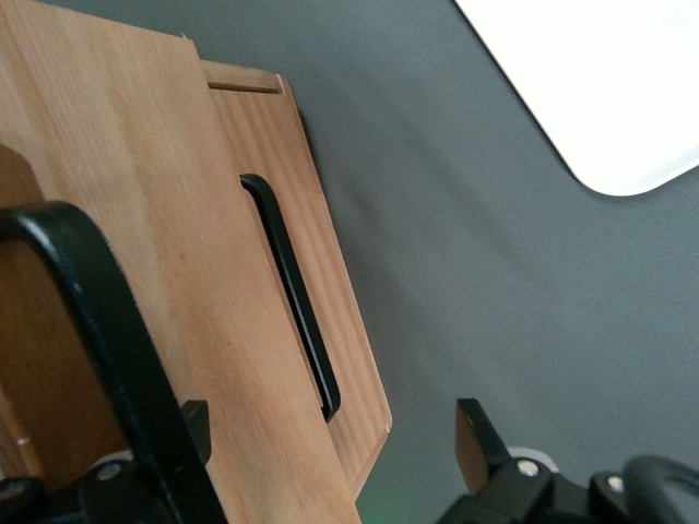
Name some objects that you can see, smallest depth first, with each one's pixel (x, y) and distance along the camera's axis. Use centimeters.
- wooden drawer cabinet: [126, 126], 15.1 cm
- white tray: [613, 84], 26.8 cm

